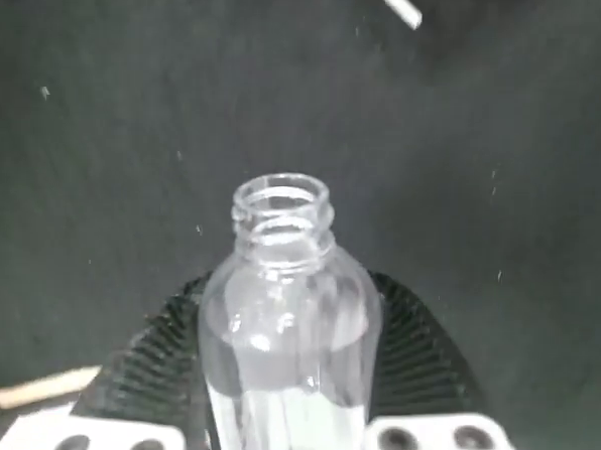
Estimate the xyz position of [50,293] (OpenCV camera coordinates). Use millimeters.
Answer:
(-112, 31, 206)

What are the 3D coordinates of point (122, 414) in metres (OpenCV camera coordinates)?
(-0.033, 0.035, 0.084)

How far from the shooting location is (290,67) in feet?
0.580

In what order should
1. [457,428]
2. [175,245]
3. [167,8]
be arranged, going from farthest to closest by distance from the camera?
1. [175,245]
2. [167,8]
3. [457,428]

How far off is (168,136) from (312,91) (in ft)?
0.197

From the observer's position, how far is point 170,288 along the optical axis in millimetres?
206

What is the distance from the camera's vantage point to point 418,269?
0.680 ft

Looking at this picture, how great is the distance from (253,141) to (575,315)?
168 mm

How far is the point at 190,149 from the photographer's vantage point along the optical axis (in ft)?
0.610

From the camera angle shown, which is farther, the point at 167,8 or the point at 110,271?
the point at 110,271

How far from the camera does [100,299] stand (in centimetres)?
20.7

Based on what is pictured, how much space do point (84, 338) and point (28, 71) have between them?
4.66 inches

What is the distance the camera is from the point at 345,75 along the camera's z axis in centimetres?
17.8

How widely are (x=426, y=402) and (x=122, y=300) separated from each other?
0.527 feet

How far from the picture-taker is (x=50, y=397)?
0.224 meters

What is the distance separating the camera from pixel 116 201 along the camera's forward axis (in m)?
0.193

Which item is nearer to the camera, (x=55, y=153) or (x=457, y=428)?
(x=457, y=428)

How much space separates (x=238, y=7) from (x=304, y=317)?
0.123 meters

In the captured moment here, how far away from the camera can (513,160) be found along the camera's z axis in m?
0.190

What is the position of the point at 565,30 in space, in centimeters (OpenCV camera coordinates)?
(10.0, -7.4, 17.4)

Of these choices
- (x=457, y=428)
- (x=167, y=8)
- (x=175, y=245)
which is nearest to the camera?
(x=457, y=428)

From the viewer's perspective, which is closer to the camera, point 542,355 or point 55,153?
point 55,153

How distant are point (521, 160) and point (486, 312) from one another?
72 millimetres
